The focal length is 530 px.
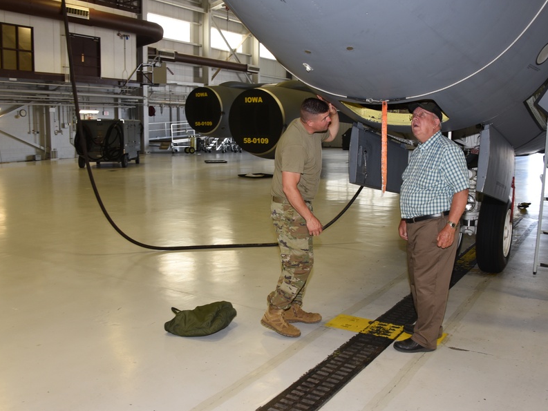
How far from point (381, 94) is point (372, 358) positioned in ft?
5.10

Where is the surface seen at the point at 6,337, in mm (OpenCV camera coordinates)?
(-1724, 852, 3490)

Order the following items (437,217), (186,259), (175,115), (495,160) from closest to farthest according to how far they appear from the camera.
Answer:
(437,217)
(495,160)
(186,259)
(175,115)

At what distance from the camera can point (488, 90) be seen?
3.14 metres

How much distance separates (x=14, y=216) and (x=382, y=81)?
662 cm

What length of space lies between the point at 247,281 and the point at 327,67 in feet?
7.99

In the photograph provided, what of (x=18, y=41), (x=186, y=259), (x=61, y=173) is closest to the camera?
(x=186, y=259)

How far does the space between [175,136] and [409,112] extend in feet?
75.8

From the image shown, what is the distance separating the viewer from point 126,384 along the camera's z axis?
2839 millimetres

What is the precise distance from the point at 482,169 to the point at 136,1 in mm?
20481

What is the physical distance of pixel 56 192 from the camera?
34.2 feet

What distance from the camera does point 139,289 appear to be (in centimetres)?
454

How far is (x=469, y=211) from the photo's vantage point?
4.35m

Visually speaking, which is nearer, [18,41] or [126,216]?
[126,216]

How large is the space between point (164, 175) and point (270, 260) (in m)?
8.85

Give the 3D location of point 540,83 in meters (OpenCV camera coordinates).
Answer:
(1.74, -0.80, 3.41)

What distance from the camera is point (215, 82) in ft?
90.3

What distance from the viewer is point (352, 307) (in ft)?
13.5

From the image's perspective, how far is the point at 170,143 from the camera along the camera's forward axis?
77.8 ft

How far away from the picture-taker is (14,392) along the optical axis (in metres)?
2.76

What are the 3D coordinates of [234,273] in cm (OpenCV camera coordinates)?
(-37, 64, 501)

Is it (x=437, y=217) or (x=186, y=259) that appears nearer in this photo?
(x=437, y=217)

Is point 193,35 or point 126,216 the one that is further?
point 193,35
